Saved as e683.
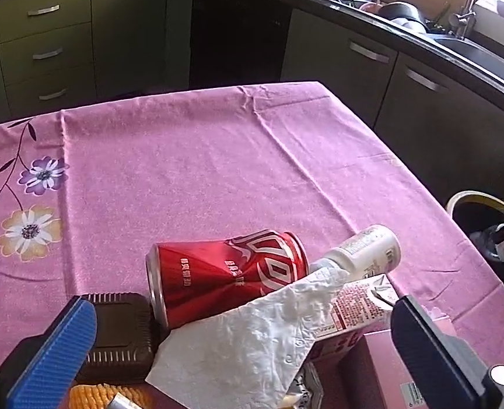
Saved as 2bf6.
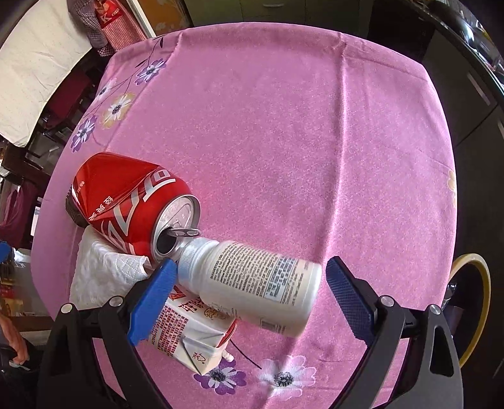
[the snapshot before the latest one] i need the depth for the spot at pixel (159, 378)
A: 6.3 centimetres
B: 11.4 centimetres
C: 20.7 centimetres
C: 20.7 centimetres
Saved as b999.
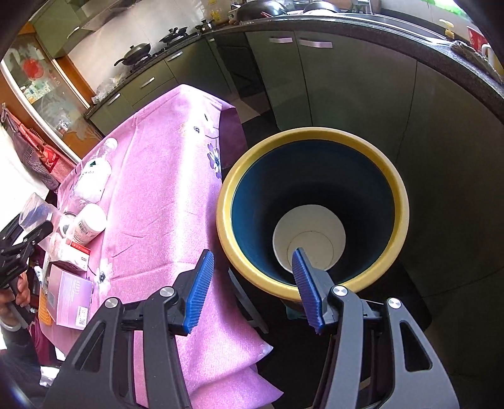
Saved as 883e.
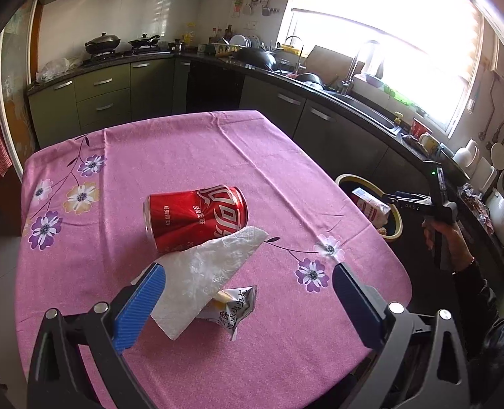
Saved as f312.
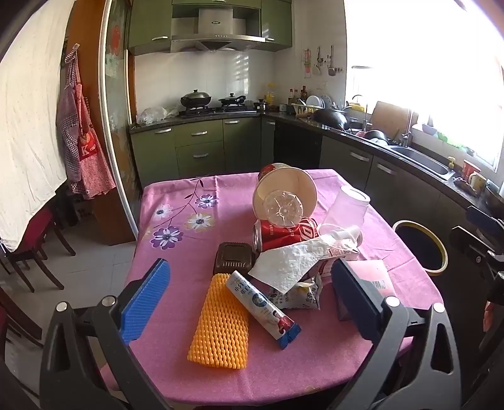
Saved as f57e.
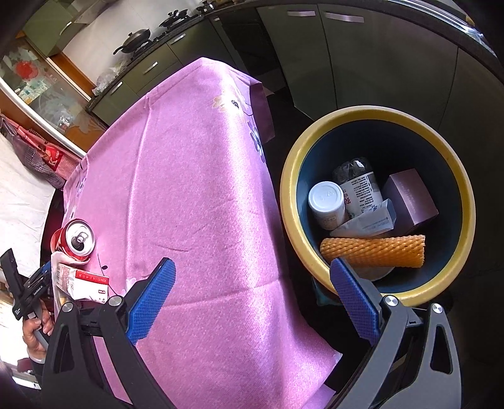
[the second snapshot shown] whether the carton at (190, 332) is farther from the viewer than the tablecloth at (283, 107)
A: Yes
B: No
B: No
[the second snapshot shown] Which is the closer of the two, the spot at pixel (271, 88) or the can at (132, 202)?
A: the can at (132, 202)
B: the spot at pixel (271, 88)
A: the can at (132, 202)
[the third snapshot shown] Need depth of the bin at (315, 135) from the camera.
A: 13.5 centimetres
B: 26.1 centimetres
B: 26.1 centimetres
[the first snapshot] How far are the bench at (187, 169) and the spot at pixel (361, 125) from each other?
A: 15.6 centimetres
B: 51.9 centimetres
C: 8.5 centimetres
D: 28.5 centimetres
D: 28.5 centimetres
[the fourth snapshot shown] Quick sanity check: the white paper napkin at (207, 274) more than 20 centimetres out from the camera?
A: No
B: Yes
A: No
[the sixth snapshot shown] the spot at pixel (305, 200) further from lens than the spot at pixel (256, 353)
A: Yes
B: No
A: Yes
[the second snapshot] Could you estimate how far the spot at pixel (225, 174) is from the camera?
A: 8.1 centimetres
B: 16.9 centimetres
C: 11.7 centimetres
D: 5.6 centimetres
B: 16.9 centimetres
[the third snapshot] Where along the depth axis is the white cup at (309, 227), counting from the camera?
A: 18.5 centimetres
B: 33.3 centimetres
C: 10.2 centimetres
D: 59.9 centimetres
B: 33.3 centimetres
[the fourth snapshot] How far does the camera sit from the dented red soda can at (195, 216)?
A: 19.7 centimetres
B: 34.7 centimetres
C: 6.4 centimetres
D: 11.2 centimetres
A: 19.7 centimetres
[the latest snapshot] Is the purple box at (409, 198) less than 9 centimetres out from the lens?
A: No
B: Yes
A: No
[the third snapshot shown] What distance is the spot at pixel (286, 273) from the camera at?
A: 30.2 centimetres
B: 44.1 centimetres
A: 30.2 centimetres
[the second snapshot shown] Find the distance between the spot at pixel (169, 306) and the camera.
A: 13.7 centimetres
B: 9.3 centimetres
B: 9.3 centimetres
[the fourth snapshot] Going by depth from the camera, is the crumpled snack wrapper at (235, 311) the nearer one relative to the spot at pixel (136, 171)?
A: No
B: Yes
B: Yes
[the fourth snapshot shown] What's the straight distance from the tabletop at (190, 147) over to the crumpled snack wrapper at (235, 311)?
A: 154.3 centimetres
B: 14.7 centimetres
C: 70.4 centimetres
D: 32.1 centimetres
D: 32.1 centimetres
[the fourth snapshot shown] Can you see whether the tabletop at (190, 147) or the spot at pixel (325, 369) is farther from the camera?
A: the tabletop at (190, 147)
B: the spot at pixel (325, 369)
A: the tabletop at (190, 147)
